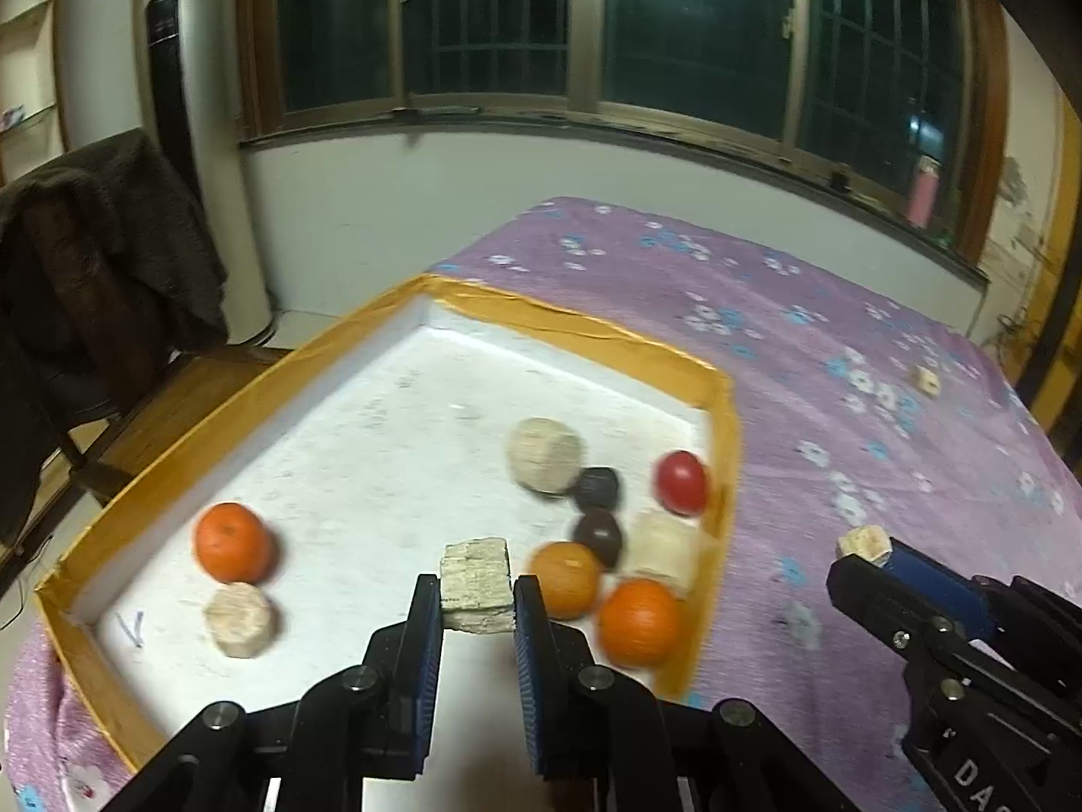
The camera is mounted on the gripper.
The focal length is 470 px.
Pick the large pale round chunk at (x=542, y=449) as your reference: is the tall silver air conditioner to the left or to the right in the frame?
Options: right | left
left
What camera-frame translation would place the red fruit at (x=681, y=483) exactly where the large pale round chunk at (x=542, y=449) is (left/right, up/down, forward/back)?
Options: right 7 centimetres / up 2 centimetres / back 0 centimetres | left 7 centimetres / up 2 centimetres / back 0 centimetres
left 7 centimetres / up 2 centimetres / back 0 centimetres
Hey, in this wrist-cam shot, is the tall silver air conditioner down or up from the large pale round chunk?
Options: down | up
up
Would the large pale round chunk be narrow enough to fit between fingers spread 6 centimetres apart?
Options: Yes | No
Yes
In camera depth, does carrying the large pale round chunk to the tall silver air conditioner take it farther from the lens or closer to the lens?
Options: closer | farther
farther
